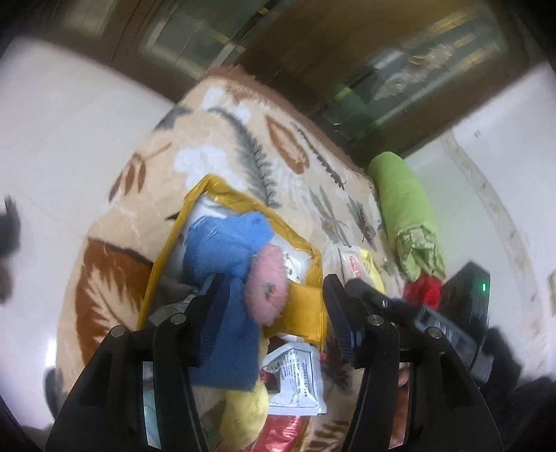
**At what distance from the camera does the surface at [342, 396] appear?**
24.5 centimeters

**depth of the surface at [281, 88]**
81.0 centimeters

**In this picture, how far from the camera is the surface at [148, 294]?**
11.3 centimeters

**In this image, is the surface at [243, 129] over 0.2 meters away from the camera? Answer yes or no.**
Yes

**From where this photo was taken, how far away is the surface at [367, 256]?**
44.8 centimeters

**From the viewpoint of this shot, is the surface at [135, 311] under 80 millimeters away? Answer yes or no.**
No

